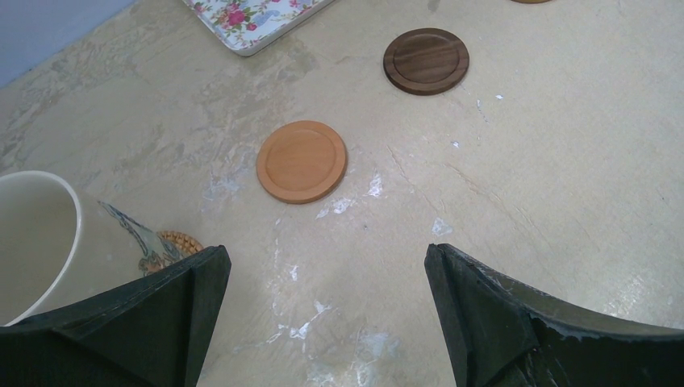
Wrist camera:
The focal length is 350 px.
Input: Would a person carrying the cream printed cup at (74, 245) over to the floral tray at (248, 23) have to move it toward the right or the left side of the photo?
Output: Right.
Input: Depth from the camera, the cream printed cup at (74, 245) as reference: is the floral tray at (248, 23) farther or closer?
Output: Farther.
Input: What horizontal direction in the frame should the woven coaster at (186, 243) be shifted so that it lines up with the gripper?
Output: Right.
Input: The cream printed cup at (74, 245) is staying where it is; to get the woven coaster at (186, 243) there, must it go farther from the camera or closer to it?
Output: Closer.
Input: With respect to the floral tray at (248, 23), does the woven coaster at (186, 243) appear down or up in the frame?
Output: Down.
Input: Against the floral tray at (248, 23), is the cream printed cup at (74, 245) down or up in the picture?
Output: Down.
